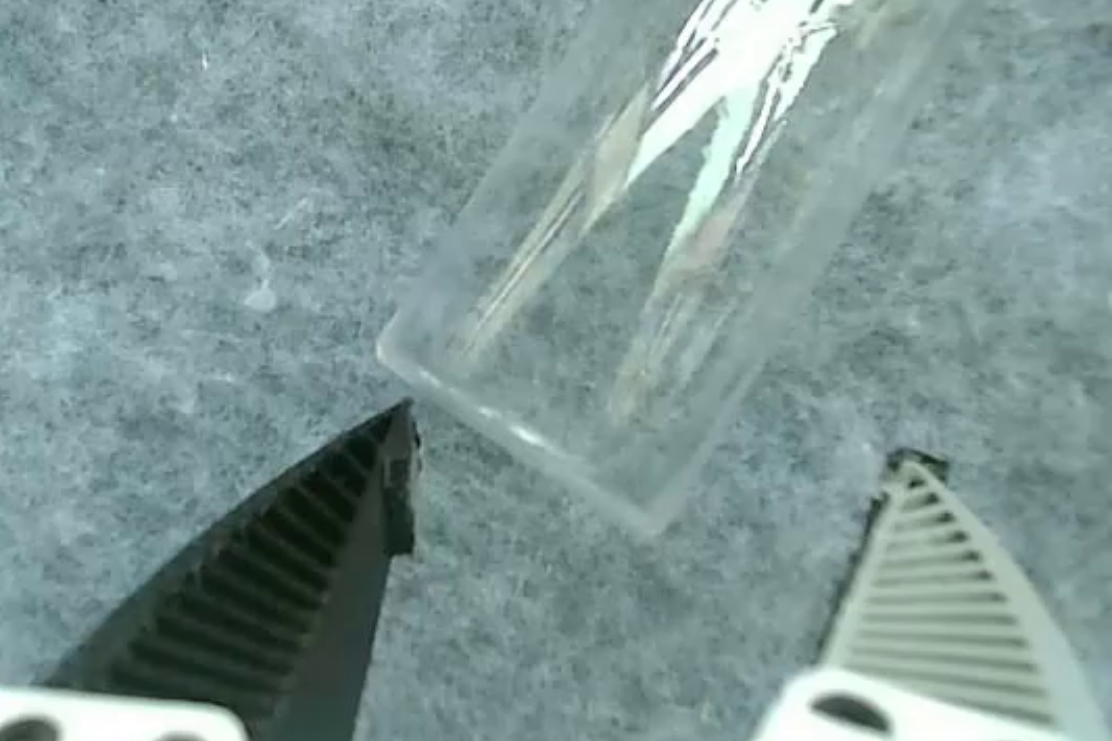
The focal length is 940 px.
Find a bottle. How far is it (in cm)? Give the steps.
Pixel: (695, 151)
Edges: (580, 26), (861, 207)
Size in pixels = √((861 - 580)² + (207 - 26)²) = 334 px
Actual size ≈ 4.9 cm
Distance = focal length × actual size / size in pixels = 940 × 4.9 / 334 = 13.8 cm
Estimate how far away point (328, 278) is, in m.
0.14
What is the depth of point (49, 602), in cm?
13.7
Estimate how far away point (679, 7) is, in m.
0.14
